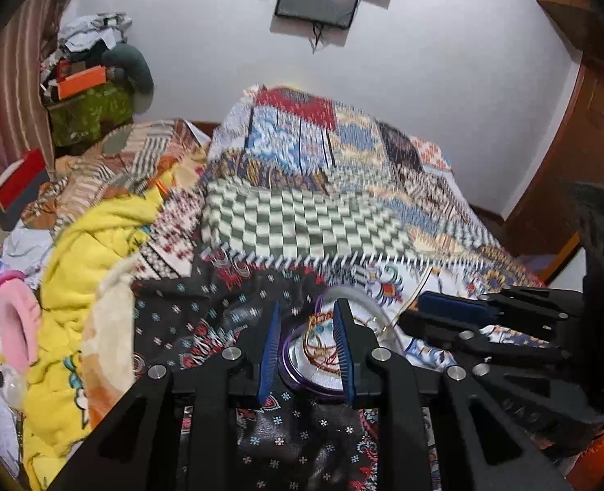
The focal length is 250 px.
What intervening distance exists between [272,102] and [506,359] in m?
0.699

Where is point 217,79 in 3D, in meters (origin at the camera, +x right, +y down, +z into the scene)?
(-0.500, -0.960, 1.160)

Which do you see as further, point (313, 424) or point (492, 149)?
point (492, 149)

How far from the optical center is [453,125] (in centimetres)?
132.9

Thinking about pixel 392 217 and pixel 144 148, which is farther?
pixel 144 148

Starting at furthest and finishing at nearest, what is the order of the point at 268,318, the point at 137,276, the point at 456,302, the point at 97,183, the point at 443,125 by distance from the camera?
1. the point at 443,125
2. the point at 97,183
3. the point at 137,276
4. the point at 456,302
5. the point at 268,318

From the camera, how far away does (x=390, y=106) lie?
129.5cm

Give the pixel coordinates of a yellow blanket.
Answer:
(88,241)

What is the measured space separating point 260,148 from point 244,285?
357mm

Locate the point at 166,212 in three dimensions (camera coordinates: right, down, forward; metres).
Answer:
(-0.174, -0.042, 0.285)

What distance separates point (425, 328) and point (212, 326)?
6.20 inches

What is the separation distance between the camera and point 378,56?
1.065m

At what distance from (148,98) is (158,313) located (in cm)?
164.0

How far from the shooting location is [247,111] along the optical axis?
560mm

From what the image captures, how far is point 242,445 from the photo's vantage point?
128mm

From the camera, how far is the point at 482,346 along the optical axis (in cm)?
8.9

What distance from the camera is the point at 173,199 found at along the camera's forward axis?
305 mm

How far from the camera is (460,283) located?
27.1cm
